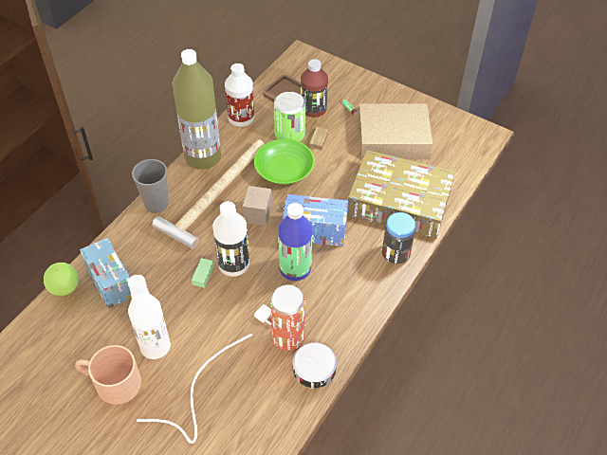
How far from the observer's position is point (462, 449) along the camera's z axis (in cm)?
232.2

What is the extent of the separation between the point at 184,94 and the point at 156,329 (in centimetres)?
51.6

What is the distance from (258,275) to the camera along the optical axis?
1.68 metres

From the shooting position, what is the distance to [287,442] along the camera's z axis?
4.772ft

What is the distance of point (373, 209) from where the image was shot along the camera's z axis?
1733 mm

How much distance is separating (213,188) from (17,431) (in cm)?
66.1

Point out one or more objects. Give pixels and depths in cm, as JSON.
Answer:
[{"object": "can", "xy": [289, 116], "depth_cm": 183.5}]

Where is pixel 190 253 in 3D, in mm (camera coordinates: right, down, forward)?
(-247, 57, 1714)

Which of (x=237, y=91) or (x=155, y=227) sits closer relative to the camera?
(x=155, y=227)

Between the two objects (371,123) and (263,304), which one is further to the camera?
(371,123)

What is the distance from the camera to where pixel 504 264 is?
2.73m

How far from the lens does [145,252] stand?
67.52 inches

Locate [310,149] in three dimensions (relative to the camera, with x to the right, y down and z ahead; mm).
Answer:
(17, -189, 1906)

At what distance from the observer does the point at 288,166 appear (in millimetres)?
1866

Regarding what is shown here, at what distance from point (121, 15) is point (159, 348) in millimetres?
2405

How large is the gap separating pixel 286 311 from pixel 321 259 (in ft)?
0.91

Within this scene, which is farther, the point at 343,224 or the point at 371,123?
the point at 371,123

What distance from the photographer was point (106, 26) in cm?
350.6
